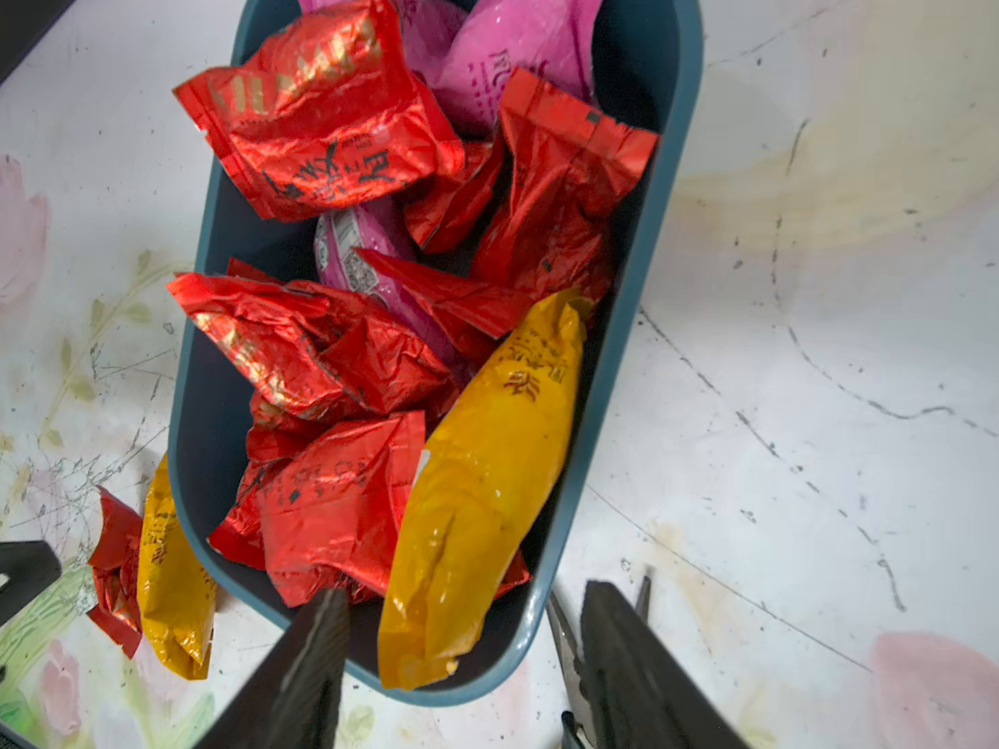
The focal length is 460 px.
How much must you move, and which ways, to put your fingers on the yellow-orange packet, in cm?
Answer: Right: 0.4 cm, up: 0.8 cm, forward: 2.6 cm.
